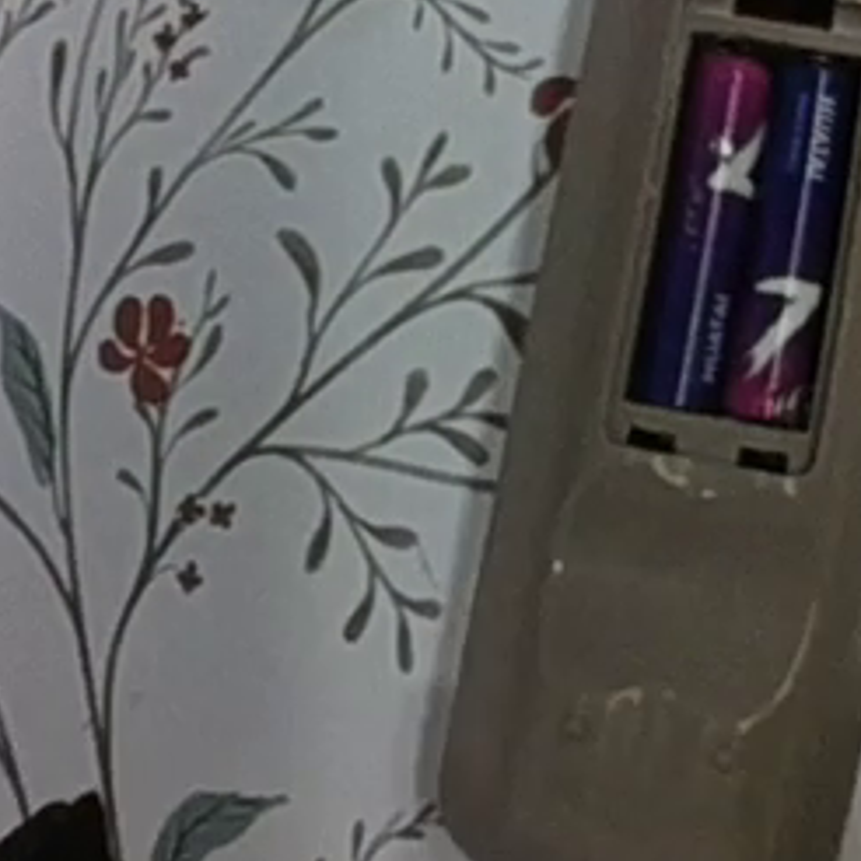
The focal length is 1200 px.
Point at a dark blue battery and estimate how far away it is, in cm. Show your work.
Location: (820, 92)
Edge pixels: (764, 420), (823, 61)
Span in pixels = √((823 - 764)² + (420 - 61)²) = 364 px
Actual span ≈ 4.3 cm
Distance = focal length × actual span / span in pixels = 1200 × 4.3 / 364 = 14.2 cm
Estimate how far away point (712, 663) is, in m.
0.129
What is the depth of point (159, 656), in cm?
15.7
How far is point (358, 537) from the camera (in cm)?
15.7
